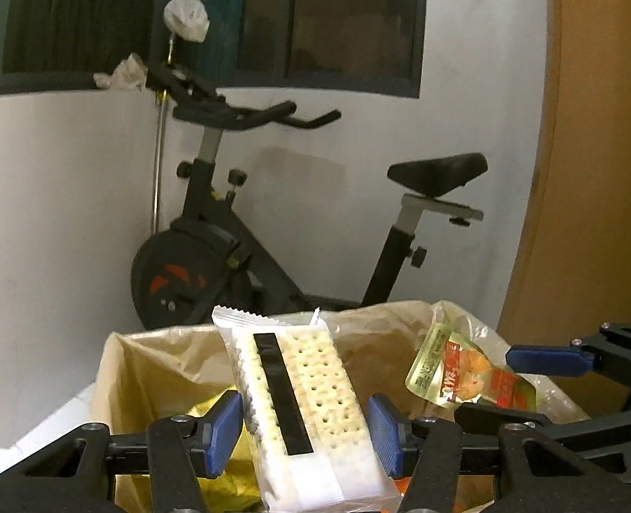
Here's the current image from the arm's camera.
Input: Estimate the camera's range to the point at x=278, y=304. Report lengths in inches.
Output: 43.9 in
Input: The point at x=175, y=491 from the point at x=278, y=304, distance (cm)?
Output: 105.9 cm
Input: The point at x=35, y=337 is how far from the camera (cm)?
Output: 94.7 cm
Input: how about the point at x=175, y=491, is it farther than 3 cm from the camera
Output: yes
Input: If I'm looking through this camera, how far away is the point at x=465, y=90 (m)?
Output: 1.070 m
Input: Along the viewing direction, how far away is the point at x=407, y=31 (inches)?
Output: 44.1 in
